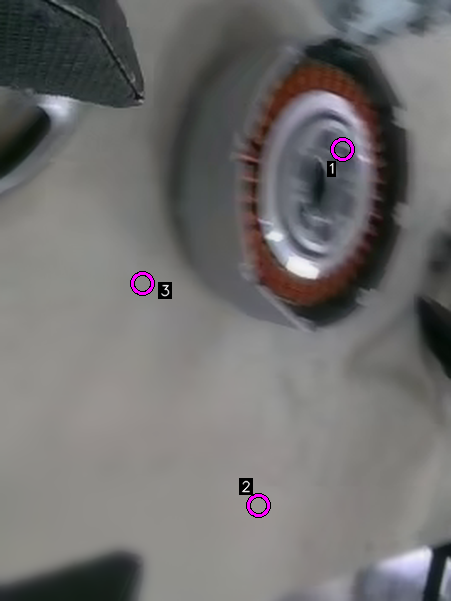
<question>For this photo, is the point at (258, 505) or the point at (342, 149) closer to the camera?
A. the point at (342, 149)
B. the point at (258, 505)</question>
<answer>A</answer>
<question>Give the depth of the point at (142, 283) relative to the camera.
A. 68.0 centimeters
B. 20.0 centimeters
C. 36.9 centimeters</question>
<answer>B</answer>
